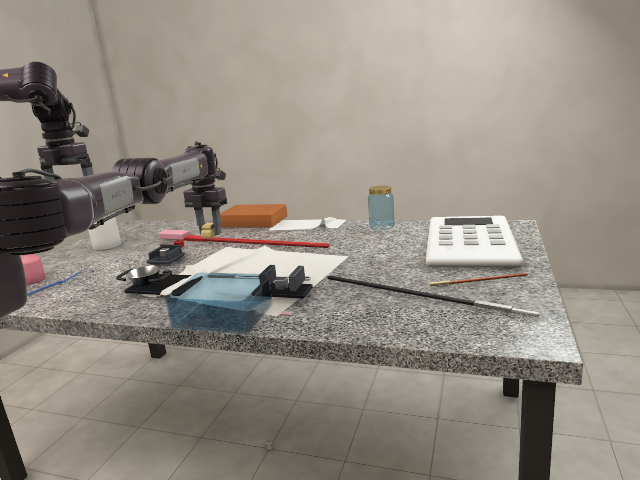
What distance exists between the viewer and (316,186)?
10.540 ft

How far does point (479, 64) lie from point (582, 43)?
0.511 meters

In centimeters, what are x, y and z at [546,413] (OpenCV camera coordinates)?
(48.1, 36.8, 102.1)

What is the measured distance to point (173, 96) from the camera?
10.923 feet

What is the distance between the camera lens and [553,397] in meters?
1.005

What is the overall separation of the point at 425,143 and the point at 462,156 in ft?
0.760

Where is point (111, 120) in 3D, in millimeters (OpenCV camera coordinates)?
(-1512, -867, 3489)

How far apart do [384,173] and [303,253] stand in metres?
1.498

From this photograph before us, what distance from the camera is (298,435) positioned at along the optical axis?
6.212ft

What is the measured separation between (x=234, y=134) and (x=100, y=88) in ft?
3.375

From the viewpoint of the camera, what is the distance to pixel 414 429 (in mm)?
1866

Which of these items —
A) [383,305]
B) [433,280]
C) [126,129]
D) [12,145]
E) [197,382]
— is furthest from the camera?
[126,129]

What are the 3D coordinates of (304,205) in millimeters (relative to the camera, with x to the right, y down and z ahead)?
(-106, -235, 3284)

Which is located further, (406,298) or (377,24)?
(377,24)

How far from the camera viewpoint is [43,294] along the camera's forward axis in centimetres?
155.1

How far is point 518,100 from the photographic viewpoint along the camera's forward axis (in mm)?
2678

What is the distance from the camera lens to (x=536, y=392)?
3.324 feet

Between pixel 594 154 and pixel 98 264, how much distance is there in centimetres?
254.9

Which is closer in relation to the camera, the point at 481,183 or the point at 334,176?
the point at 481,183

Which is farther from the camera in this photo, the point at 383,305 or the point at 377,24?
the point at 377,24

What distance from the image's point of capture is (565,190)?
274.9 cm

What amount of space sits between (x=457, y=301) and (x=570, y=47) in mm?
1996

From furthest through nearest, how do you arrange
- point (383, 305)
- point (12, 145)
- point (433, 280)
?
point (12, 145), point (433, 280), point (383, 305)
